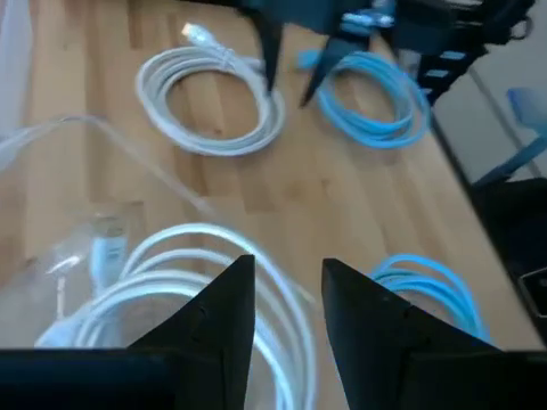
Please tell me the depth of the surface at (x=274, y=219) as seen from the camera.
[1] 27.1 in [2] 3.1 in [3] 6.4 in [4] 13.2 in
[4]

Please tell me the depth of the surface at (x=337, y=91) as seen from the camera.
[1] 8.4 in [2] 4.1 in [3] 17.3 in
[3]

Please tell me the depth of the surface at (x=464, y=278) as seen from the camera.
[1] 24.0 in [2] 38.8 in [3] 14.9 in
[3]

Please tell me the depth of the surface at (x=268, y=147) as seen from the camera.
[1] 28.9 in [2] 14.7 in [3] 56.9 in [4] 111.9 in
[2]

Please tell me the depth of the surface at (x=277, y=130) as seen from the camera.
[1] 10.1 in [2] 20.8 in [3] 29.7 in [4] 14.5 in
[4]

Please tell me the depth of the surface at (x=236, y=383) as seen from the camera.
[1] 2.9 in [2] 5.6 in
[1]

